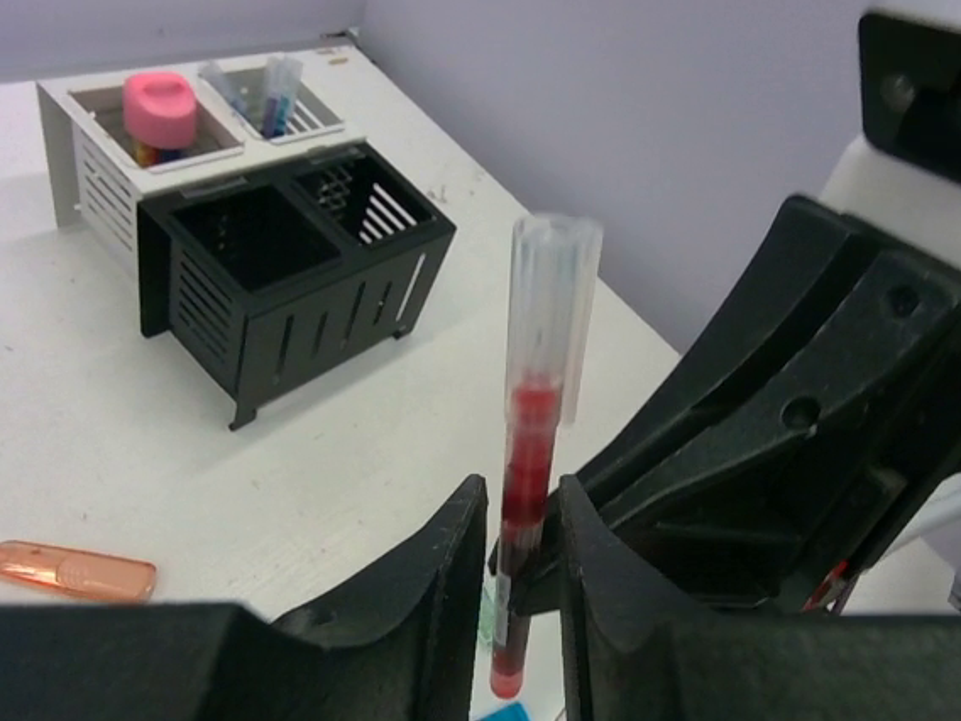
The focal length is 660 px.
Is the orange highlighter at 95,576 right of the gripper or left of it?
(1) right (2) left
(2) left

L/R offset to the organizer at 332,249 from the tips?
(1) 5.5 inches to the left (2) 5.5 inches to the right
(1) 5.5 inches to the left

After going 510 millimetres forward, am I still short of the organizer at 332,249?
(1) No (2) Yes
(1) No

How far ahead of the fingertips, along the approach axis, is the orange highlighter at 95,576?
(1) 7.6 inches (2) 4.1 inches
(2) 4.1 inches

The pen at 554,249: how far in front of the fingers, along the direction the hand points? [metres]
0.009 metres

